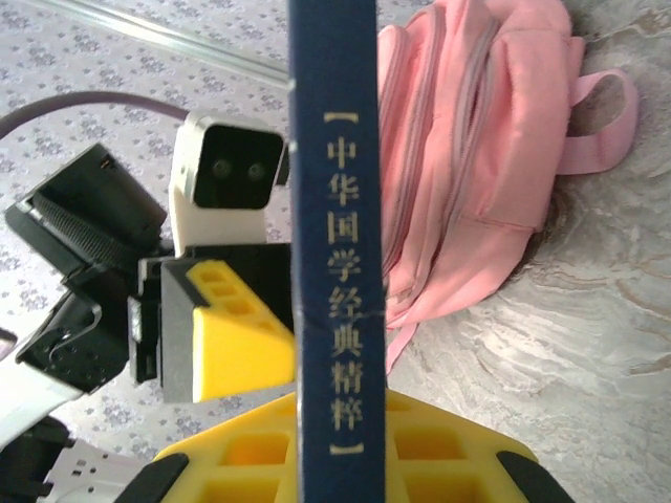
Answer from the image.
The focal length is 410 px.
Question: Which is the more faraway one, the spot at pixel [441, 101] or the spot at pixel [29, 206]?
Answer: spot at pixel [441, 101]

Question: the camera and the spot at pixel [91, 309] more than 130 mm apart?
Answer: yes

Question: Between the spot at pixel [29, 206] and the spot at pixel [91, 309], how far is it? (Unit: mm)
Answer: 74

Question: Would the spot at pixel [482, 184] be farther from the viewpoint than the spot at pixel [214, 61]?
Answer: no

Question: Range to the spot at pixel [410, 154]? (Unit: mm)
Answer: 309

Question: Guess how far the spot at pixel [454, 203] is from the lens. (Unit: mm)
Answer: 288

